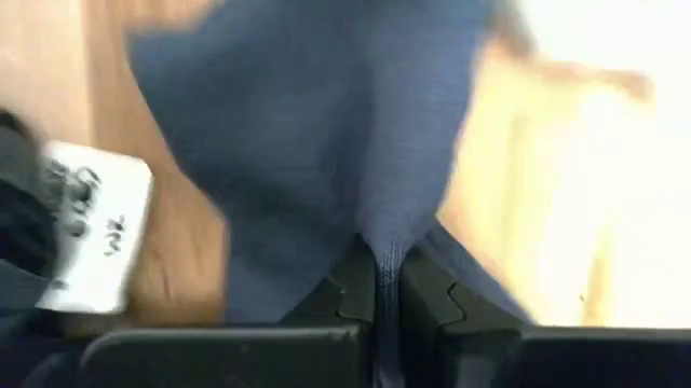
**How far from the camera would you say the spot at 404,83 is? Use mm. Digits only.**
112

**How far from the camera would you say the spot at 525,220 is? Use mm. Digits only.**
133

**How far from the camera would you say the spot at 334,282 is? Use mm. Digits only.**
74

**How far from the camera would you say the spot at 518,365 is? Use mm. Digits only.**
36

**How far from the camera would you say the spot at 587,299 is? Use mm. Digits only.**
141

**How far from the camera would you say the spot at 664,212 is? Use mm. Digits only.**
138

